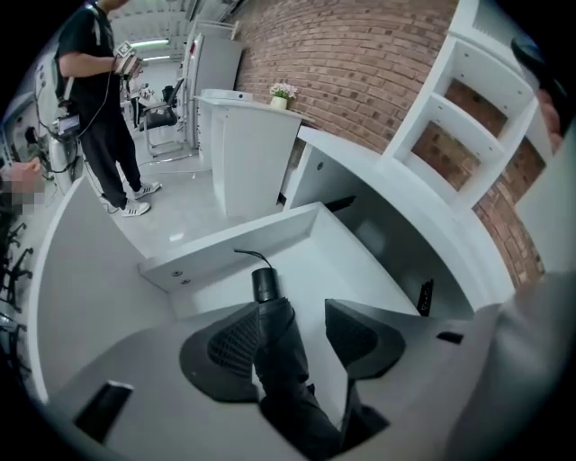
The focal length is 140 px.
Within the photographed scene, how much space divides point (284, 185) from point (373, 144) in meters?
0.75

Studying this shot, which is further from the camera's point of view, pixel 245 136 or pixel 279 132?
pixel 279 132

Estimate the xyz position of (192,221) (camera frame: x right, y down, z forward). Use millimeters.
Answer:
(-675, -75, 825)

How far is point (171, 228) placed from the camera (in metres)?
0.74

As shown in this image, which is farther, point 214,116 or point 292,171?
point 292,171

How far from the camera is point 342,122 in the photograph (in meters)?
0.63

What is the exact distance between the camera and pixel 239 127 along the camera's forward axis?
54.5cm

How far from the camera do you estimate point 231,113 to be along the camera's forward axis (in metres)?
0.47

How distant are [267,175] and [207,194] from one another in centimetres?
56.4

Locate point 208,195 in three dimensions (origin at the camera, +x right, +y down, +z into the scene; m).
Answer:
(-0.680, -0.302, 1.021)

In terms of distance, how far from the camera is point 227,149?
0.59 metres

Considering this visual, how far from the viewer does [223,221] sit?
35.80 inches

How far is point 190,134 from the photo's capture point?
134.8cm

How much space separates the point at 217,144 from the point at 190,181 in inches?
24.64

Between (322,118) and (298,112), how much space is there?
241 mm

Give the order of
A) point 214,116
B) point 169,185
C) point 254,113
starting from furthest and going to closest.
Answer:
point 169,185, point 214,116, point 254,113

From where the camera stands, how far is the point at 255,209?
3.524ft
